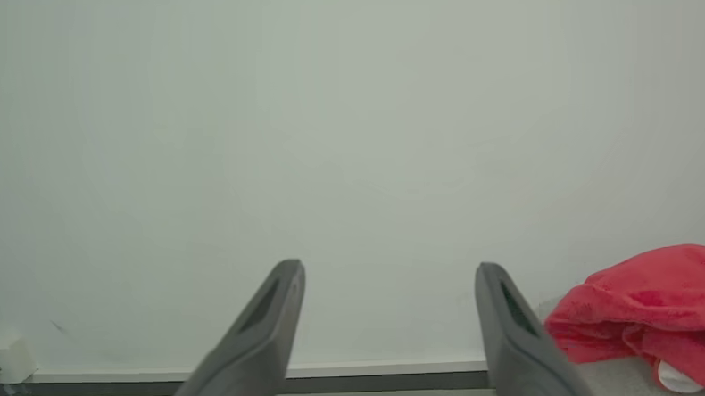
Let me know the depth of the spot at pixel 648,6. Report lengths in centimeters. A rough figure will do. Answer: Approximately 57 centimeters.
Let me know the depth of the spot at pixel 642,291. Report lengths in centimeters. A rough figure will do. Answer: Approximately 31 centimeters.
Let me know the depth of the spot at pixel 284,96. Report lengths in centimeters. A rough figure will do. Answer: Approximately 70 centimeters.
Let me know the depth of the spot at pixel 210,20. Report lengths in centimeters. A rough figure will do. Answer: Approximately 69 centimeters.
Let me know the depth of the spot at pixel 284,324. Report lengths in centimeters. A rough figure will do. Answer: Approximately 9 centimeters.
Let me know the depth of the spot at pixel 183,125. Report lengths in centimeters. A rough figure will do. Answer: Approximately 75 centimeters.
